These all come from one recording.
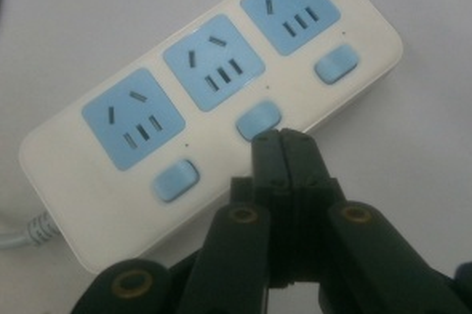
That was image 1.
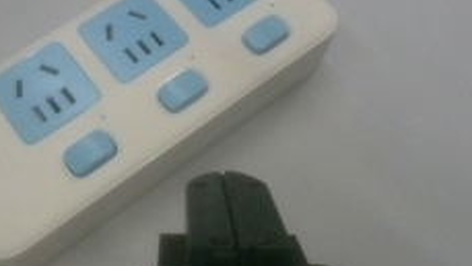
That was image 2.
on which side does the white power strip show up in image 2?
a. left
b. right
a.
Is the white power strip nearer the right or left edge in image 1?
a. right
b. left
b.
